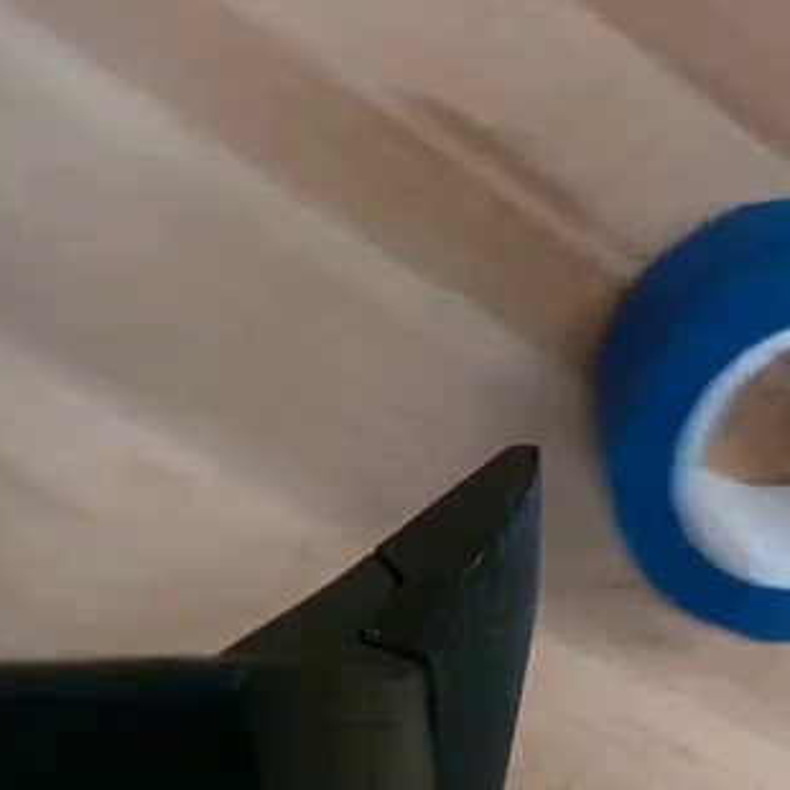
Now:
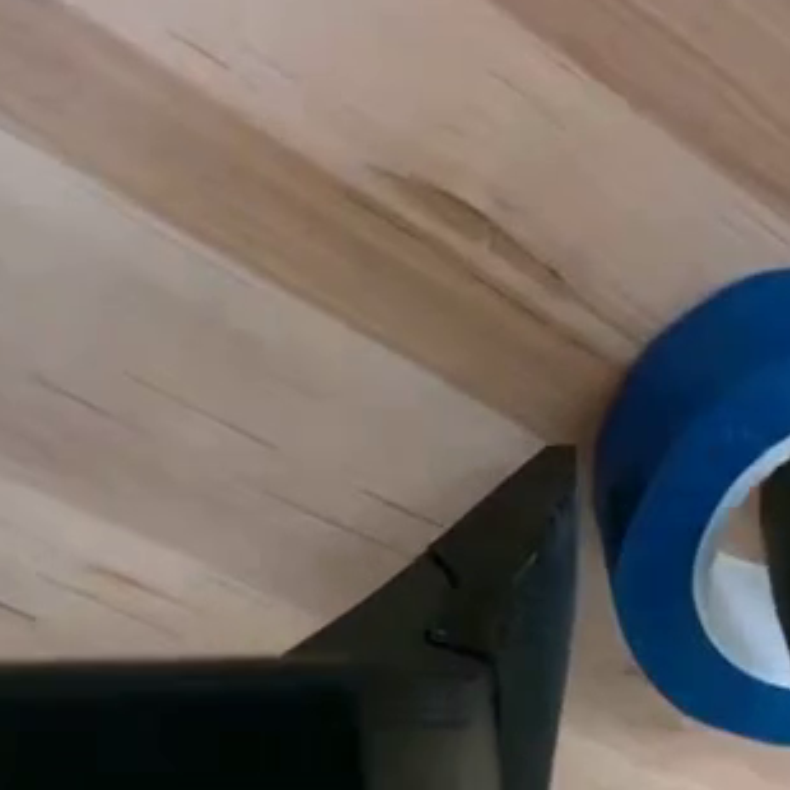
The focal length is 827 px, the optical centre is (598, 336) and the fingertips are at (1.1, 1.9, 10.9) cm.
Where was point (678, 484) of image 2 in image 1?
[666, 388]
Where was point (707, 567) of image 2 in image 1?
[685, 466]
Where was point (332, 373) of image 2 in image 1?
[349, 285]
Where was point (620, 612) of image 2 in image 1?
[618, 518]
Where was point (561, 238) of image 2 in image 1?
[573, 165]
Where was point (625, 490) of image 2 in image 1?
[618, 393]
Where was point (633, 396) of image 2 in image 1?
[629, 310]
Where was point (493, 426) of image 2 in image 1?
[494, 339]
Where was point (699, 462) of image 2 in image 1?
[684, 366]
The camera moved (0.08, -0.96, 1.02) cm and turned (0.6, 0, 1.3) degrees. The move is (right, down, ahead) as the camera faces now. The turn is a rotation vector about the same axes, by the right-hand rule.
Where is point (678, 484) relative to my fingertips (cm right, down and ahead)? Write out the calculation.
In image 1: (666, 388)
Lens distortion: small
Corrected for the turn = (666, 388) rotated by (-0.6, 0, -1.3) degrees = (667, 395)
Disparity in y = 395 - 484 = -89 px
Pixels from centre = 395 - 336 = 59 px
Depth = (focal length * move down - pixels from centre * move ahead) / disparity = (827 * (-0.96) - 59 * 1.02) / (-89) = (-793.92 - 60.18) / (-89) = -854.1 / (-89) = 9.6 cm
Right of the camera = (x - centre x) * depth / focal length = (678 - 598) * 9.6 / 827 = 0.9 cm
Down from the camera = (y - centre y) * depth / focal length = (484 - 336) * 9.6 / 827 = 1.7 cm
Offset = (right, down, depth) - fingertips = (0.9, 1.7, 9.6) - (1.1, 1.9, 10.9) = (-0.2, -0.2, -1.3) cm
Would closing now pinch that exact spot? yes
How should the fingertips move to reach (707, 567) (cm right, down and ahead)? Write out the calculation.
In image 1: (685, 466)
Lens distortion: small
Corrected for the turn = (685, 466) rotated by (-0.6, 0, -1.3) degrees = (688, 473)
Disparity in y = 473 - 567 = -94 px
Pixels from centre = 473 - 336 = 137 px
Depth = (focal length * move down - pixels from centre * move ahead) / disparity = (827 * (-0.96) - 137 * 1.02) / (-94) = (-793.92 - 139.74) / (-94) = -933.66 / (-94) = 9.9 cm
Right of the camera = (x - centre x) * depth / focal length = (707 - 598) * 9.9 / 827 = 1.3 cm
Down from the camera = (y - centre y) * depth / focal length = (567 - 336) * 9.9 / 827 = 2.8 cm
Offset = (right, down, depth) - fingertips = (1.3, 2.8, 9.9) - (1.1, 1.9, 10.9) = (0.2, 0.9, -1.0) cm
Would closing now pinch that exact spot? yes
